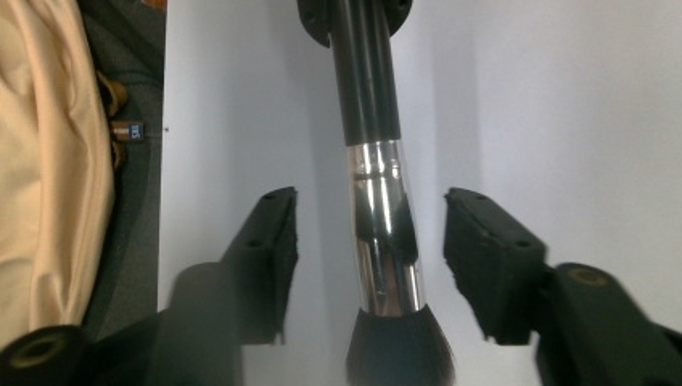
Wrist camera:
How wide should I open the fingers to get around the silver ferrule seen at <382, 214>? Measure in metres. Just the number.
0.015
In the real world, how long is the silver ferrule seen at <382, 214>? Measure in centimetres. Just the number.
4.4
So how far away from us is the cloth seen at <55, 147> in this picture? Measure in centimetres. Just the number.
20.8
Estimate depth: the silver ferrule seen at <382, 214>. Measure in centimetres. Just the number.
8.7
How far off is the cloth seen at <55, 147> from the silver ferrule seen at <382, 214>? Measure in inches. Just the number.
8.7
